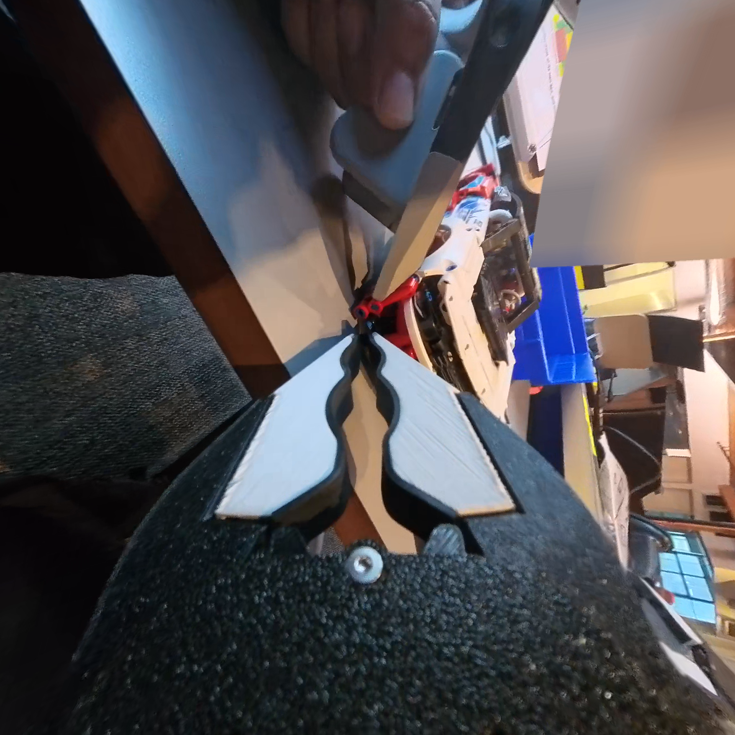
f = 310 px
How far away from the viewer does pixel column 299, row 324 sit? A rough figure will do. Answer: 13 centimetres.
From this vantage point, how far off is pixel column 159, row 279? A rough figure will do. Answer: 72 centimetres.
Between pixel column 585, row 404 and pixel column 709, row 431, which is further from where the shot was taken? Answer: Pixel column 709, row 431.
Need depth of pixel column 403, row 313 from the camera. A rough figure will do. Answer: 15 centimetres.
